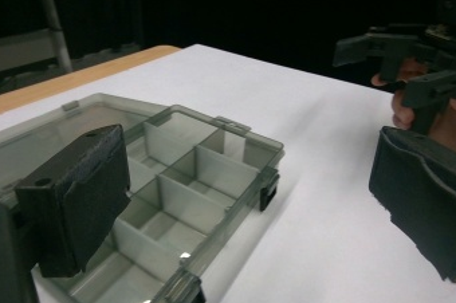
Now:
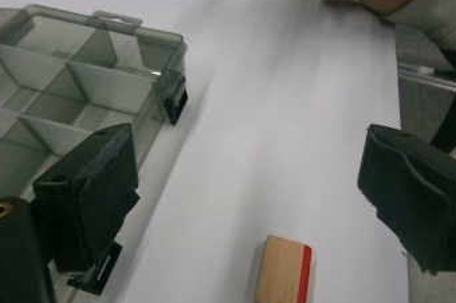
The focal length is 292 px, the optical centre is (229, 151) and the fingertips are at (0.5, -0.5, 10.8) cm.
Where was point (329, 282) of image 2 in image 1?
out of view
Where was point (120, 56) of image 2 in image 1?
[225, 151]
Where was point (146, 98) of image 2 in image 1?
[250, 184]
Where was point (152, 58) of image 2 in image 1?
[252, 156]
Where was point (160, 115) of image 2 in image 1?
[252, 201]
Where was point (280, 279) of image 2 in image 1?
out of view
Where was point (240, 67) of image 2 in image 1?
[322, 178]
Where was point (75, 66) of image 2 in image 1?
[200, 149]
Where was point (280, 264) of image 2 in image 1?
out of view
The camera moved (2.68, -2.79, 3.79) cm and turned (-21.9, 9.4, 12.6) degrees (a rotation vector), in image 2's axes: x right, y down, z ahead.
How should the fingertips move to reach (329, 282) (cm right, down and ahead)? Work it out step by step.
Same point in image 1: out of view, so can't triangulate
Depth by eye ≈ 16.4 cm
Right of the camera = (x - centre x) · depth / focal length = (329 - 229) · 16.4 / 292 = 5.6 cm
Down from the camera = (y - centre y) · depth / focal length = (282 - 151) · 16.4 / 292 = 7.4 cm
From the fingertips = (right, down, depth) - fingertips = (5.6, 7.4, 16.4) - (0.5, -0.5, 10.8) = (5.1, 7.9, 5.6) cm
Would the fingertips close on that exact spot? no
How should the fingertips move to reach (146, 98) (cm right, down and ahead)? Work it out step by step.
Same point in image 1: (250, 184)
Lens distortion: small
Corrected for the turn = (250, 184) rotated by (21.9, -9.4, -12.6) degrees = (196, 71)
Parallax in x = 196 - 146 = 50 px
Pixels from centre = 196 - 229 = -33 px
Depth = (focal length · move right - pixels from centre · move ahead) / parallax = (292 · 2.68 - (-33) · 3.79) / 50 = (782.56 - (-125.07)) / 50 = 907.63 / 50 = 18.2 cm
Right of the camera = (x - centre x) · depth / focal length = (146 - 229) · 18.2 / 292 = -5.2 cm
Down from the camera = (y - centre y) · depth / focal length = (98 - 151) · 18.2 / 292 = -3.3 cm
From the fingertips = (right, down, depth) - fingertips = (-5.2, -3.3, 18.2) - (0.5, -0.5, 10.8) = (-5.7, -2.8, 7.4) cm
Would the fingertips close on that exact spot? no
